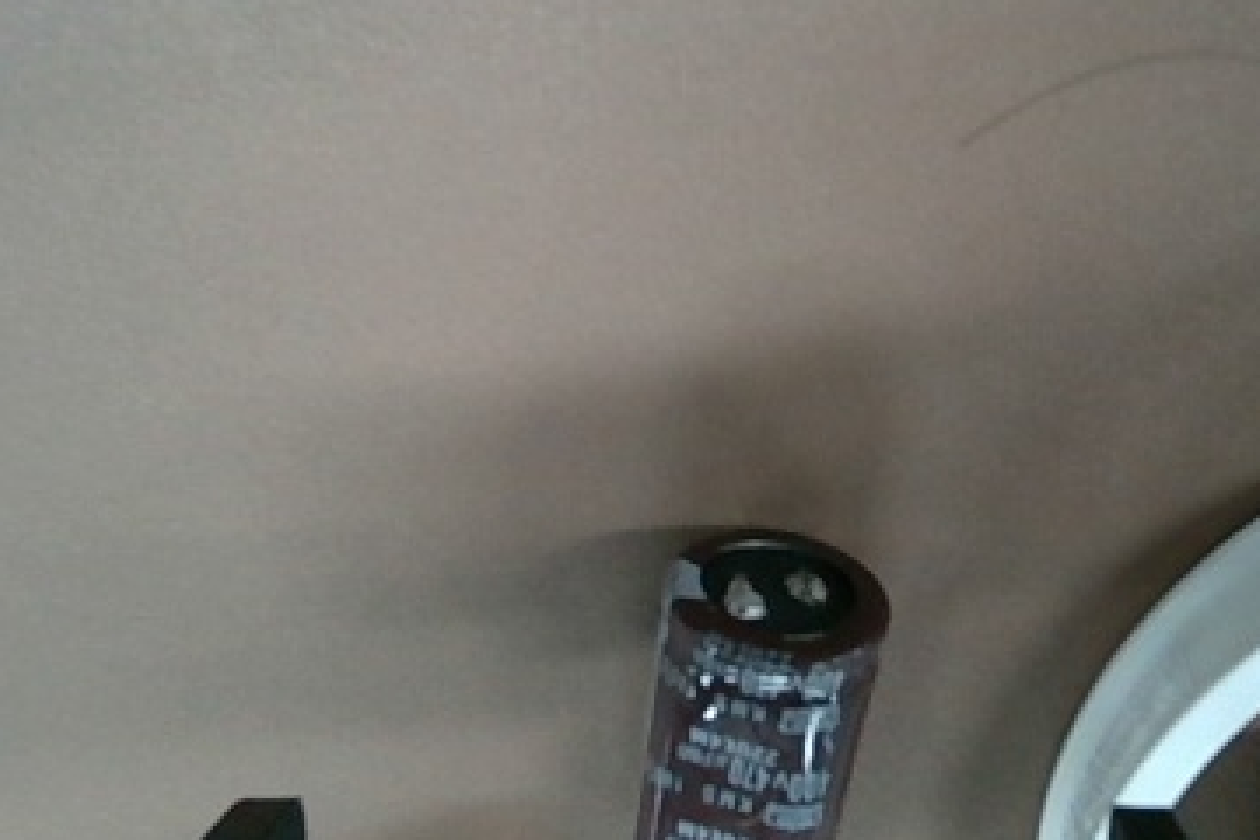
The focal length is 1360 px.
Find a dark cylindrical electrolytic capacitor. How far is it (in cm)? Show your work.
Pixel: (768, 638)
Edges: (648, 741), (846, 786)
Size in pixels = sqrt((846 - 648)**2 + (786 - 741)**2) = 203 px
Physical size ~ 2.7 cm
Distance = focal length * physical size / size in pixels = 1360 * 2.7 / 203 = 18.1 cm
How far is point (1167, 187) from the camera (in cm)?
17.1
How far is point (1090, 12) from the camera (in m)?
0.163
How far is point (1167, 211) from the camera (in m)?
0.173
